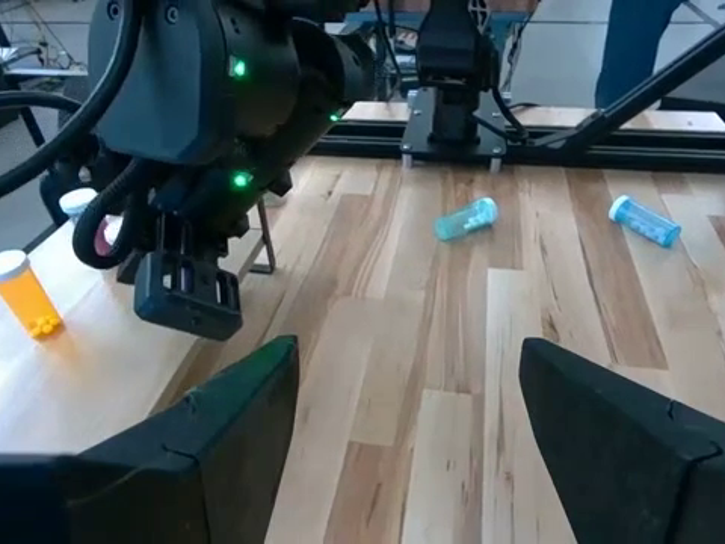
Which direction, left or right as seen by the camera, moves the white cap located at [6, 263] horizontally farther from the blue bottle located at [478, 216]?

left

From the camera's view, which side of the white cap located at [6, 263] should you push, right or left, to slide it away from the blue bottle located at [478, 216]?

right

